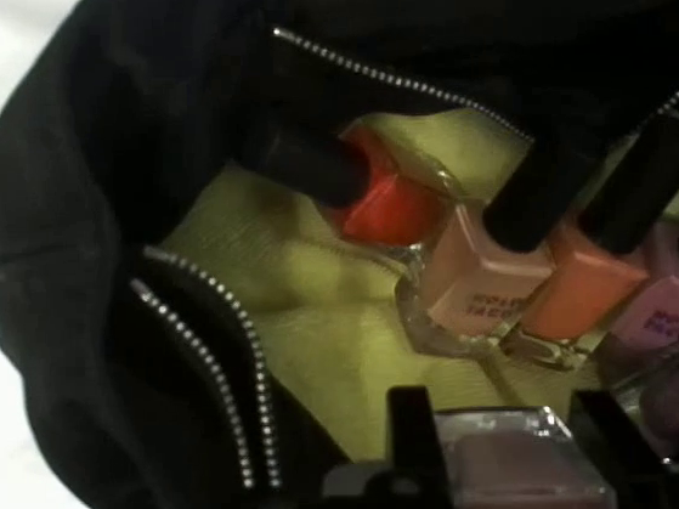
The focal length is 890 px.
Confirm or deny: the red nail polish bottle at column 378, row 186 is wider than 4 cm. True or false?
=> false
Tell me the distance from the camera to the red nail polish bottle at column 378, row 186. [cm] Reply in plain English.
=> I'd say 24.4 cm.
